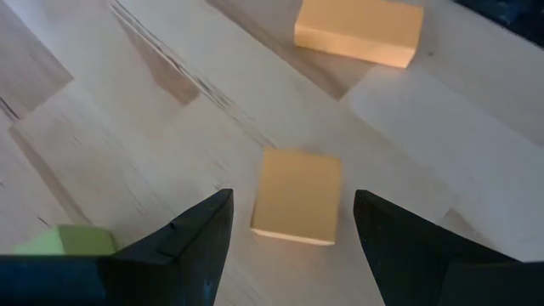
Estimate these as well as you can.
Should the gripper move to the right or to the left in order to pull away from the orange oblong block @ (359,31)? left
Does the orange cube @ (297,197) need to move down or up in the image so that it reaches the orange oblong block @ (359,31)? up
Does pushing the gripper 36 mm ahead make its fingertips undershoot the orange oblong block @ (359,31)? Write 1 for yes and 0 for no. 1
